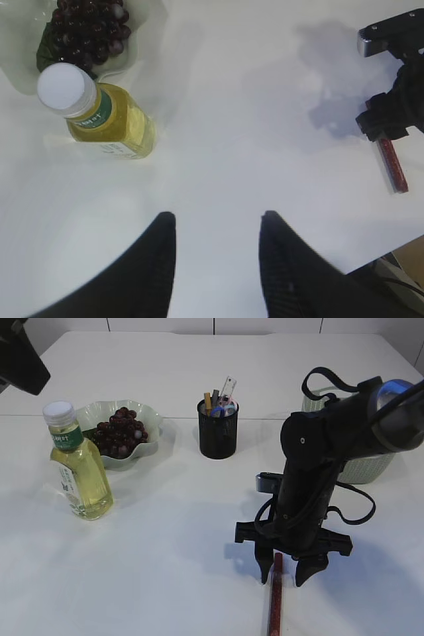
the grape at (88, 29) distance from lens: 40.6cm
the red glitter colored glue tube at (390, 163) depth estimate: 43.3cm
straight-line distance the grape at (88, 29) to the plate at (123, 58): 5.7cm
